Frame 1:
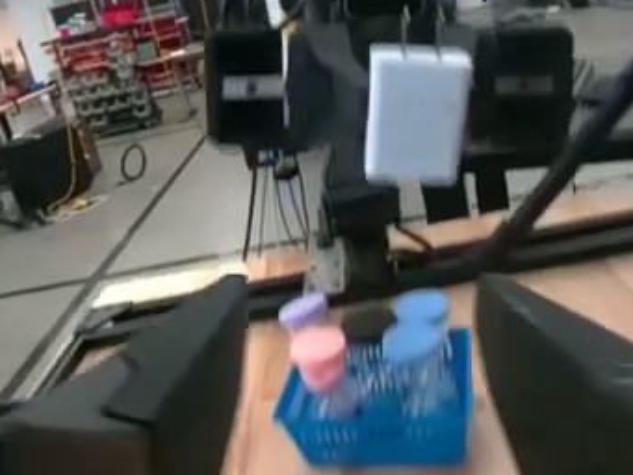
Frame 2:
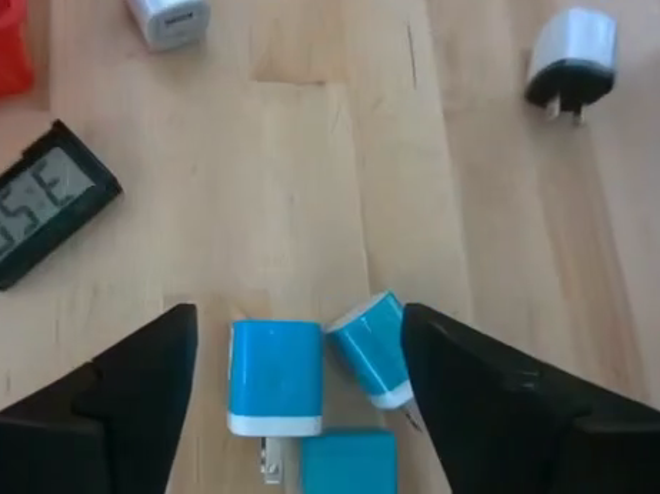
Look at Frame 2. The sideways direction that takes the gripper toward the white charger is left.
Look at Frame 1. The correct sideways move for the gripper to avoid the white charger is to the left.
